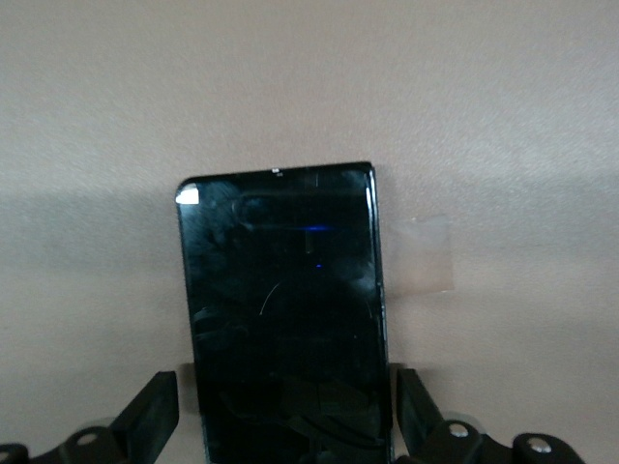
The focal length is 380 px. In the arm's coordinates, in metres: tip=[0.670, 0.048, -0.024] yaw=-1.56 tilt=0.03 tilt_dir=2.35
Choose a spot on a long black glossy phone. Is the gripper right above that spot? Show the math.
Long black glossy phone: pixel (280, 290)
Going straight down, the gripper lands at: (289, 377)
Error right in the picture ≈ 0.000 m
Error up in the picture ≈ 0.046 m
Picture right, in the arm's axes = (cos(yaw), sin(yaw)) = (cos(-1.56), sin(-1.56)) = (0.011, -1.000)
Picture up, in the arm's axes = (-sin(yaw), cos(yaw)) = (1.000, 0.011)
Move = error right × picture right + error up × picture up = 0.000 × (0.011, -1.000) + 0.046 × (1.000, 0.011) = (0.046, 0.001) m
Target = tip + move = (0.670, 0.048) + (0.046, 0.001) = (0.716, 0.049) m
Length of the move = √(0.046² + 0.001²) = 0.046 m
Lined up (within 0.02 m)? 0.046 ≥ 0.02, so no
